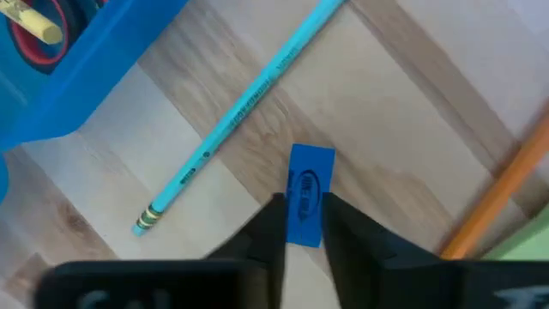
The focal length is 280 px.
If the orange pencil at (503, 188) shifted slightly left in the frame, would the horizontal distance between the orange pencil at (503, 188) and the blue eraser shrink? Yes
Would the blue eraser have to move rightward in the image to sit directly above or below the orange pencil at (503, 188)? Yes
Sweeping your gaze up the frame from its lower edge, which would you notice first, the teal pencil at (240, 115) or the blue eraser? The blue eraser
